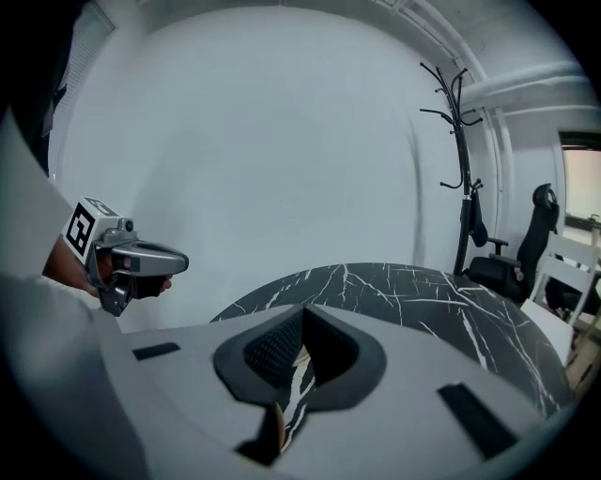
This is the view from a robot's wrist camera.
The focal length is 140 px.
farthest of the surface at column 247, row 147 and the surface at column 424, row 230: The surface at column 424, row 230.
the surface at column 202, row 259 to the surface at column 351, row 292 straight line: 63.2 cm.
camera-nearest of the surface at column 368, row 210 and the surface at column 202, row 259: The surface at column 202, row 259.
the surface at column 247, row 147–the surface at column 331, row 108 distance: 47.1 cm.
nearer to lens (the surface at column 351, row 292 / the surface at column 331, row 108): The surface at column 351, row 292.
